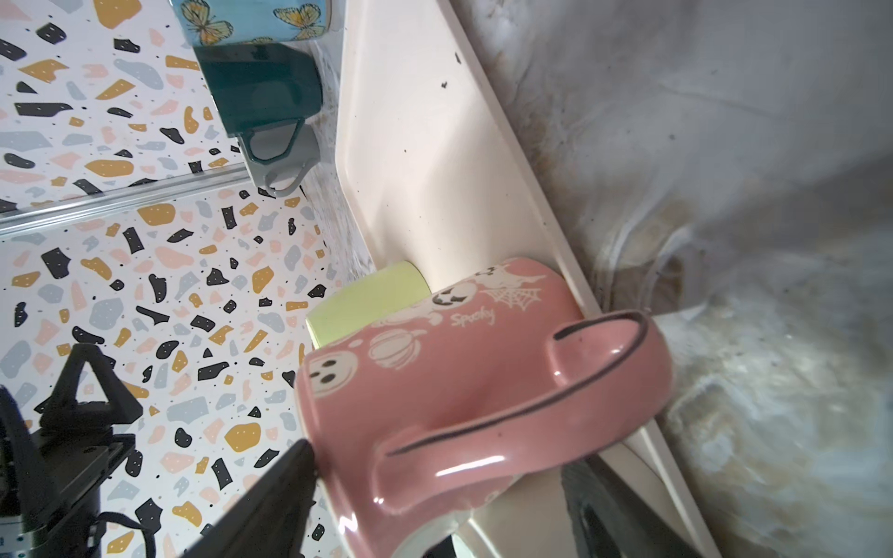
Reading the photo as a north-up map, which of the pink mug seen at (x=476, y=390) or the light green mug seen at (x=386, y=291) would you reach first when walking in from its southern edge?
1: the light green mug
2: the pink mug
2: the pink mug
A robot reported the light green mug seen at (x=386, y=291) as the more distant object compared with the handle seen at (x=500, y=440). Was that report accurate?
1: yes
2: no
1: yes
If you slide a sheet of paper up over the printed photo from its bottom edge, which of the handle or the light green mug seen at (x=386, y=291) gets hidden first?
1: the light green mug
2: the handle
2: the handle
